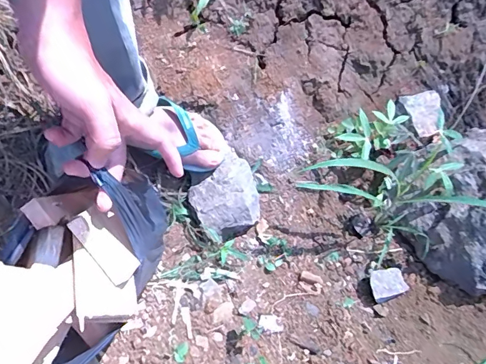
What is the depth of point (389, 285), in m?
0.691
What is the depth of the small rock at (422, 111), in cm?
87.7
